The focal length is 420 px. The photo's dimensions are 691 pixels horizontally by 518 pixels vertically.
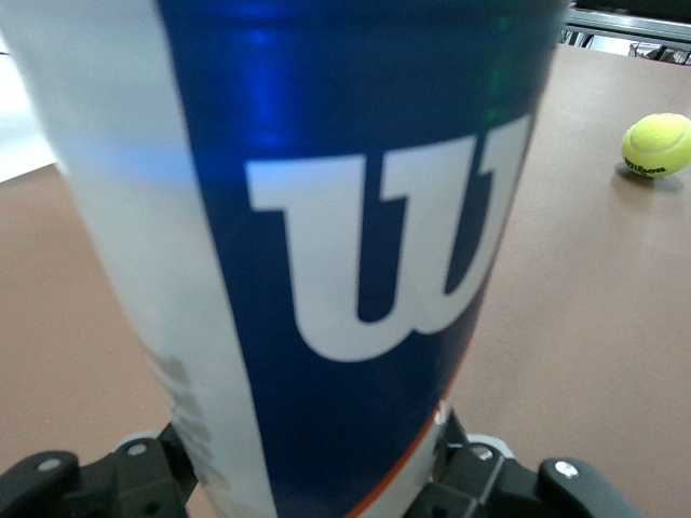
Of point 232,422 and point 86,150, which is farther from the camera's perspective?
point 232,422

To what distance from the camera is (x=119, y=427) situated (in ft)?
0.70

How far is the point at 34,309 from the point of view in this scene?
0.27 metres

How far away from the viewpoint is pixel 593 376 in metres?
0.26

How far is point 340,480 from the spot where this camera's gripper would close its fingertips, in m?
0.07

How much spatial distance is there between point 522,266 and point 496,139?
285 mm

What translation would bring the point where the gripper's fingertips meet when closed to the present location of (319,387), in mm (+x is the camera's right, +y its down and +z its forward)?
(4, -37, -81)

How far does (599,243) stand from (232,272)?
1.245 ft

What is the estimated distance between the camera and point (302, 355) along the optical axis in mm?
79

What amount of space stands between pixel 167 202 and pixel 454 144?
1.86 inches

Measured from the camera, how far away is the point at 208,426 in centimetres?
9.1

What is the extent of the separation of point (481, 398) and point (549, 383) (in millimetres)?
46

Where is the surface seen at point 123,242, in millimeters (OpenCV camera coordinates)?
(-39, -4, 71)

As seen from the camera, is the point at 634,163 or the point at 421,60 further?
the point at 634,163

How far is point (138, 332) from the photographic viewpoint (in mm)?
90

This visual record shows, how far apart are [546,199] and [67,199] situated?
45.1 centimetres

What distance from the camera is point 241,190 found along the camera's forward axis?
6.6 cm

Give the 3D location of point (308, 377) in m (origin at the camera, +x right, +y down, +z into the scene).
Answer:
(-0.008, 0.022, 0.082)

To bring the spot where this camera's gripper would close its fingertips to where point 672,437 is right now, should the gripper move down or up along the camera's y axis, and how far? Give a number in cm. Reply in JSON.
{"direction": "down", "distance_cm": 3.3}

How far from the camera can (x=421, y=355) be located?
3.57 inches

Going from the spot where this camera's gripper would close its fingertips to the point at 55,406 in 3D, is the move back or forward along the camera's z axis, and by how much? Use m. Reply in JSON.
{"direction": "forward", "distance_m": 0.056}

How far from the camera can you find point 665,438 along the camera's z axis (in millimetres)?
226

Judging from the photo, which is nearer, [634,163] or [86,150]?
[86,150]

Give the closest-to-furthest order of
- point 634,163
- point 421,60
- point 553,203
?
point 421,60 < point 553,203 < point 634,163

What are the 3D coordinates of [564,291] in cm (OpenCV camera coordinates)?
(16.2, 2.1, 31.4)

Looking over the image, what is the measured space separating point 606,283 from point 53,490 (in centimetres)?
35.4

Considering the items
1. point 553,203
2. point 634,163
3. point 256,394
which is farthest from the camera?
point 634,163
